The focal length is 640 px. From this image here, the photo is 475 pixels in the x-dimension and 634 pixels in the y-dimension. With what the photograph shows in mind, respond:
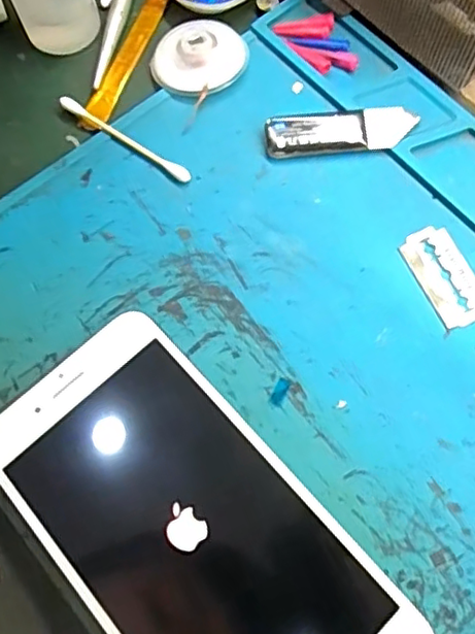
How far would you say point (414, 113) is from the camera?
10.84 inches

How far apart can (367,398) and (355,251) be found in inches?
2.41

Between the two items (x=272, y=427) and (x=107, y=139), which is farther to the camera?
(x=107, y=139)

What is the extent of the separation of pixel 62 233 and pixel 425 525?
0.181 metres

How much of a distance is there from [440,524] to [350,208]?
12.8 centimetres

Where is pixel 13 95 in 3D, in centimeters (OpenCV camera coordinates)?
(-10.2, -10.2, 29.2)

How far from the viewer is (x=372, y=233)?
0.265 meters

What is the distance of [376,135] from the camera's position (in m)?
0.274

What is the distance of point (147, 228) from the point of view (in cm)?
27.0

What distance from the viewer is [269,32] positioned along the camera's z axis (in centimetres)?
29.4

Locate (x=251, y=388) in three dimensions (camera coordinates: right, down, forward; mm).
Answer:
(6, 27, 248)

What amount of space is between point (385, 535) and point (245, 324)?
0.304 ft

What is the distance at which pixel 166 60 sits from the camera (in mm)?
290

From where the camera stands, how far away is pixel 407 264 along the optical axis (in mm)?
260

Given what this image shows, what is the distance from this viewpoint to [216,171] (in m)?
0.278

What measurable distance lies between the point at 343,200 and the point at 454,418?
0.100 m

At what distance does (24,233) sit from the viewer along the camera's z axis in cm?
27.0

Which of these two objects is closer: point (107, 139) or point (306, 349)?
point (306, 349)

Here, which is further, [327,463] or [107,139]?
[107,139]

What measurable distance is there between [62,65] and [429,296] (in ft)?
0.654

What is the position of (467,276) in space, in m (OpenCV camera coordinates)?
(0.094, -0.017, 0.257)
